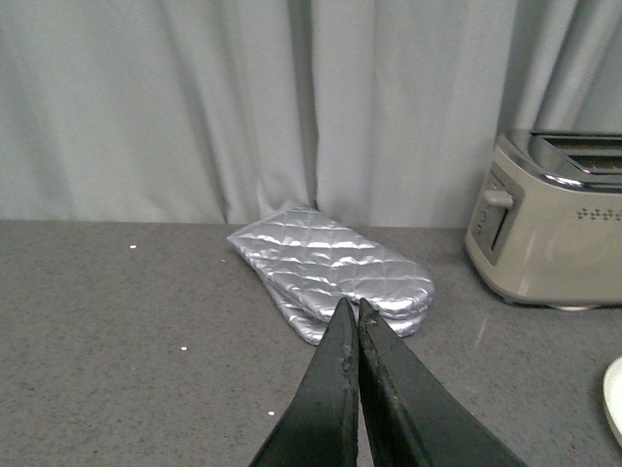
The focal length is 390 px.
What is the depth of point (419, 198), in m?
0.634
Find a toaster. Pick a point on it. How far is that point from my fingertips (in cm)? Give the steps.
Where the fingertips would meet: at (350, 309), depth ≈ 10.2 cm
Toaster: at (542, 242), depth ≈ 44.2 cm
Ahead = object depth − fingertip depth = 44.2 − 10.2 = 34.0 cm
Right of the fingertips ≈ 25.6 cm
Down from the fingertips ≈ -1.4 cm
Distance = √(ahead² + right² + down²) = √(34.0² + 25.6² + (-1.4)²) = 42.6 cm
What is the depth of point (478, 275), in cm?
55.8
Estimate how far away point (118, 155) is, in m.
0.581
